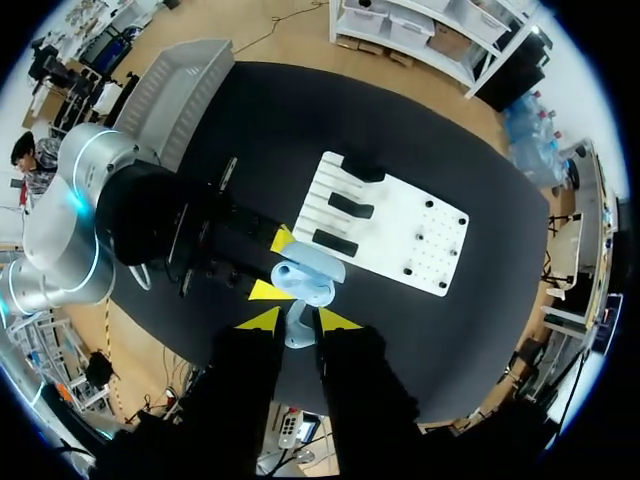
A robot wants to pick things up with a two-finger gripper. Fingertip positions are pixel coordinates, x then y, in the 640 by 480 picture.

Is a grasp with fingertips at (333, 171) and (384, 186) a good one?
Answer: Yes

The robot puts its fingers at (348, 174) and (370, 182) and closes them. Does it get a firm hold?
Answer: No

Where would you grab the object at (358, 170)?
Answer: [[356, 186], [364, 161]]

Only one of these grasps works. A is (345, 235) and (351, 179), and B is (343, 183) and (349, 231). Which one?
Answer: B

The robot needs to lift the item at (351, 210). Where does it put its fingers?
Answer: [[343, 220], [353, 195]]

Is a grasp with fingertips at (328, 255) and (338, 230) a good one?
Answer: Yes

